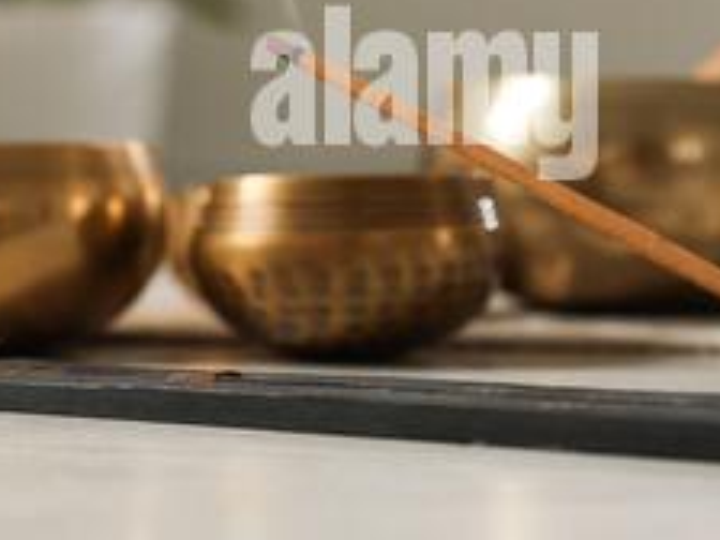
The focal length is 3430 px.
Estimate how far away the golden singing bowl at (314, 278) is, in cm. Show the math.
Edge pixels: (171, 262), (494, 266)
Actual size ≈ 8.6 cm
Size in pixels = √((494 − 171)² + (266 − 262)²) = 323 px
Distance = focal length × actual size ÷ size in pixels = 3430 × 8.6 ÷ 323 = 91.3 cm
